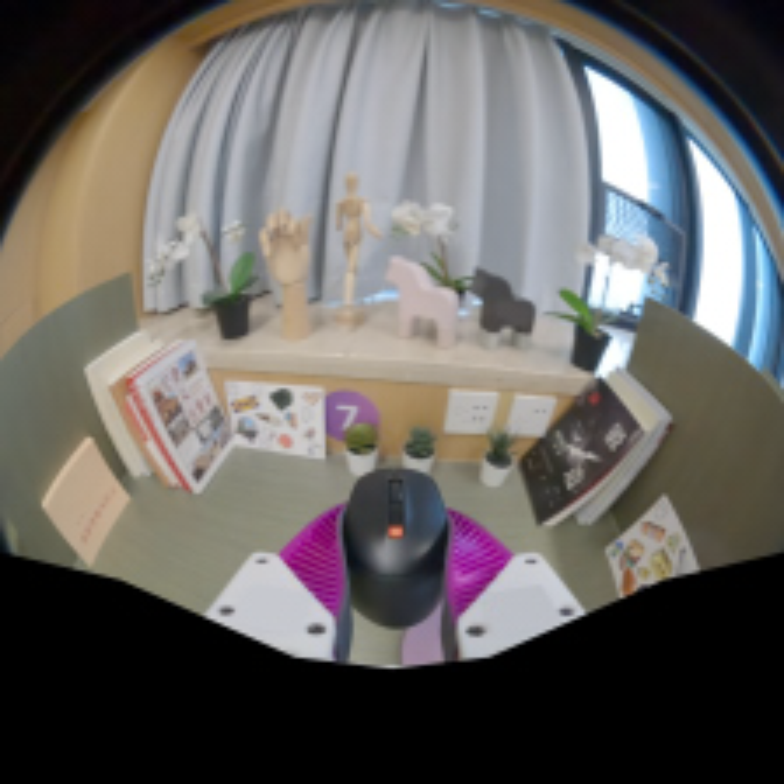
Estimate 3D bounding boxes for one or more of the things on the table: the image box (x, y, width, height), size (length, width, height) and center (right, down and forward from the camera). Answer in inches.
- small potted plant: [343, 424, 35, 52], [2.2, 1.5, 3.7], [-2.3, 4.3, 21.7] in
- small potted plant: [402, 427, 36, 45], [2.3, 1.5, 3.8], [1.8, 4.7, 21.5] in

